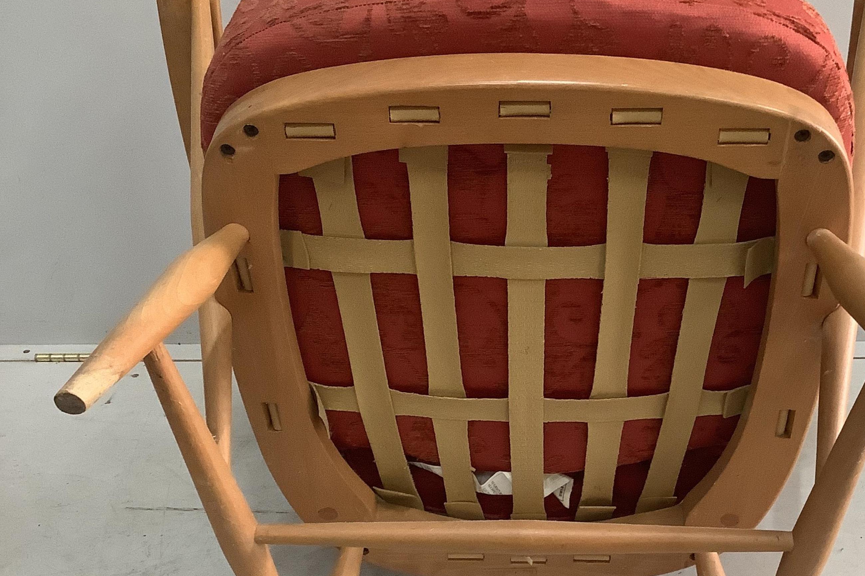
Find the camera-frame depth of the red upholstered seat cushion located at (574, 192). roughly 93.5 cm
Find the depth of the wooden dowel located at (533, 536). roughly 109.8 cm
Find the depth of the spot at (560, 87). roughly 83.1 cm
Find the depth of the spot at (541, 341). roughly 102.9 cm
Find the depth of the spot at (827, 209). roughly 91.2 cm
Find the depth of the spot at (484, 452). roughly 115.5 cm
